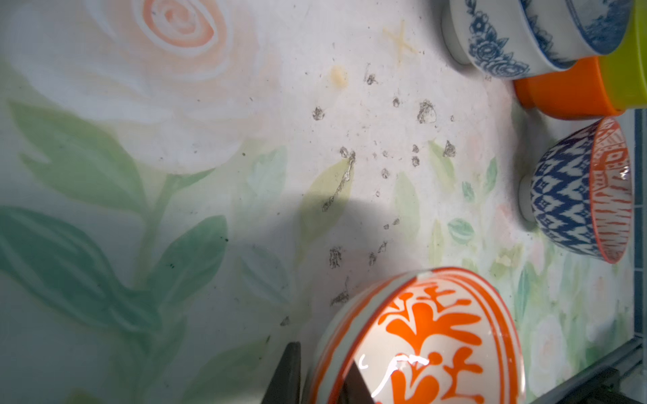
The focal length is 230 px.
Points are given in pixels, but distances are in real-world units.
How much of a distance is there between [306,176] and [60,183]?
94 millimetres

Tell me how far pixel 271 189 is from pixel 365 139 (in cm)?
7.0

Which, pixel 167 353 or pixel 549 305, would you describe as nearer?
pixel 167 353

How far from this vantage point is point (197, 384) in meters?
0.096

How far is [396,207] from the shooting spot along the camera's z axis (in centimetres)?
15.3

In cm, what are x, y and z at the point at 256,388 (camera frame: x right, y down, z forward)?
(-2.8, 7.6, 10.7)

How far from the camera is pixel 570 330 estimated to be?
0.982 feet

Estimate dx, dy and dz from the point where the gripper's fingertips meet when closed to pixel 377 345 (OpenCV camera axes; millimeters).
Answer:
(30, 10, 17)

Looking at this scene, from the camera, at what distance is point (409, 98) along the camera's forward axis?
0.162 m

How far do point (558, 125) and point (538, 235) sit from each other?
0.454 ft

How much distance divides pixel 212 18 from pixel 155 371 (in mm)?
144

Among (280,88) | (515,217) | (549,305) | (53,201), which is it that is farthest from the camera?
(549,305)

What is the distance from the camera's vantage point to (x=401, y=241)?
6.08 inches

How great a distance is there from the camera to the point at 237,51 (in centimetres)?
10.8

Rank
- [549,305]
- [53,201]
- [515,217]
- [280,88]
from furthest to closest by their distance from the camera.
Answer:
[549,305] > [515,217] > [280,88] > [53,201]

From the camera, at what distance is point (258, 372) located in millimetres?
108

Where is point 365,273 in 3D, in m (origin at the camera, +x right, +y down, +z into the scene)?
(0.030, 0.034, 0.139)

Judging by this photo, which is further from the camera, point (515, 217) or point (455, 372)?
point (515, 217)

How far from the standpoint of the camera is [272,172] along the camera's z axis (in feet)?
0.369

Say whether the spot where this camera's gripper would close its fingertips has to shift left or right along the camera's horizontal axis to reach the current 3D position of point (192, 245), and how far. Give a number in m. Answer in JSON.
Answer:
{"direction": "left", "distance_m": 0.053}

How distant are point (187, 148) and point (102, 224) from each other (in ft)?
0.131

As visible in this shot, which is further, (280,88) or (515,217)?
(515,217)

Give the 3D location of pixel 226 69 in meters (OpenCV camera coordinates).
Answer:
(-0.042, -0.064, 0.105)

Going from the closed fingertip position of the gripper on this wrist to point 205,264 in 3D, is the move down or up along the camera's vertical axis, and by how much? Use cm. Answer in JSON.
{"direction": "up", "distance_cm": 3.1}

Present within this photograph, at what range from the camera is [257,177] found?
10.9cm

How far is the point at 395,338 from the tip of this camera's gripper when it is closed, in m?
0.046

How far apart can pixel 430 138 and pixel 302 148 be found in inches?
4.28
